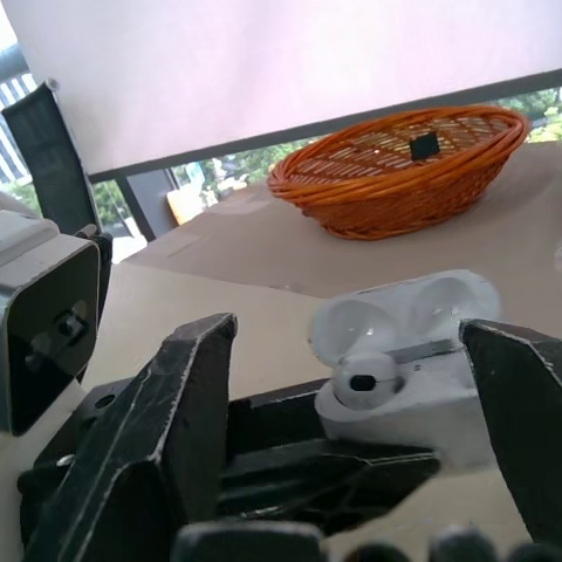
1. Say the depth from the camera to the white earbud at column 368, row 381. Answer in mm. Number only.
114
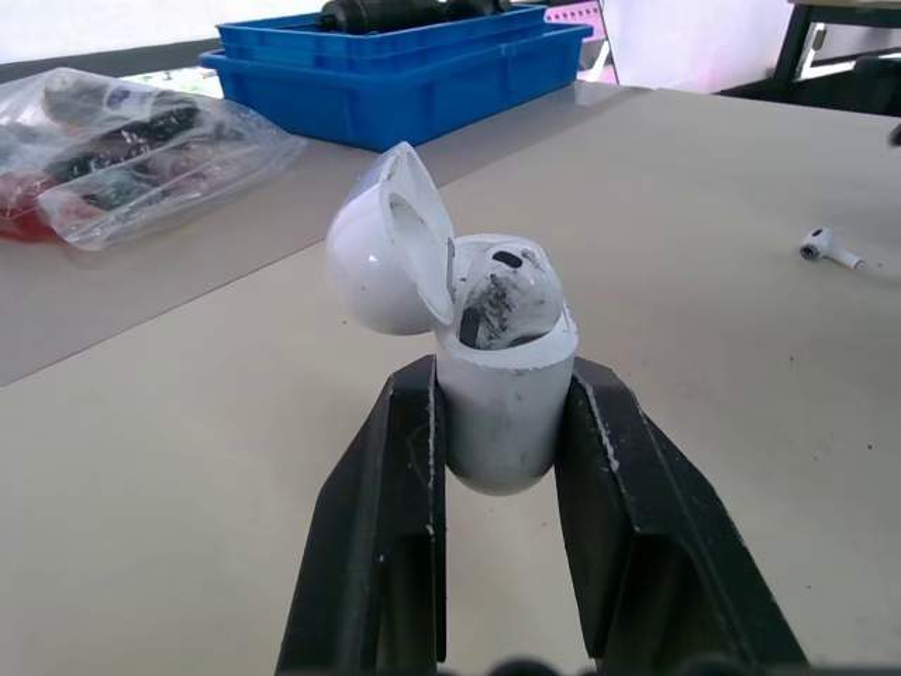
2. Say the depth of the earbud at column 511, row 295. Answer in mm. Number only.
72
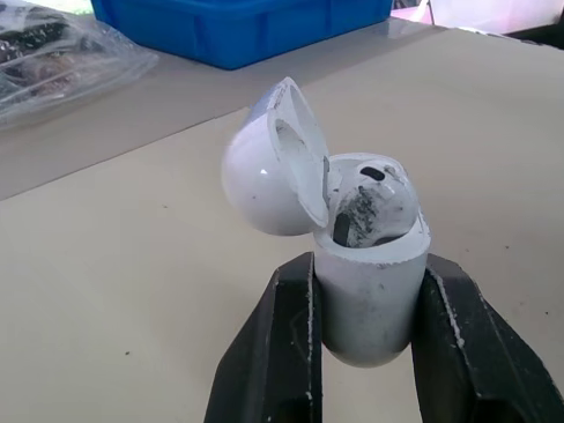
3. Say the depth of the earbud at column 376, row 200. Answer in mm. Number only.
73
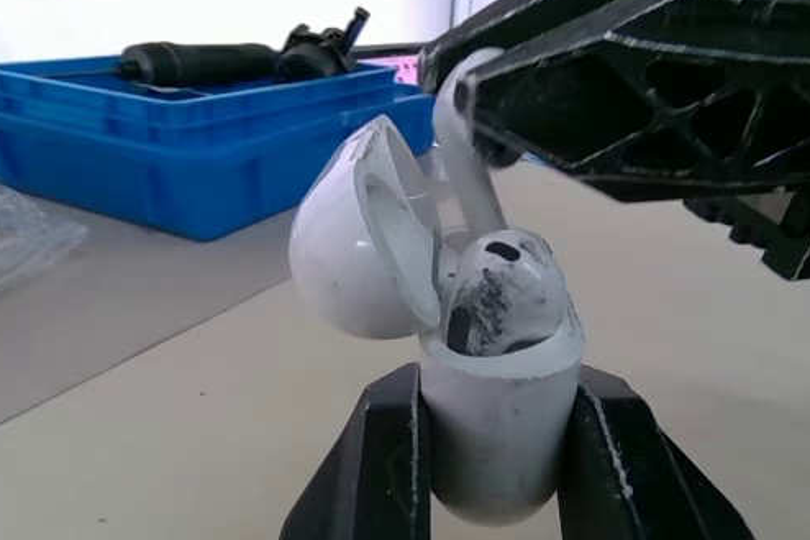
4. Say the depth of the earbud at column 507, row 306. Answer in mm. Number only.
72
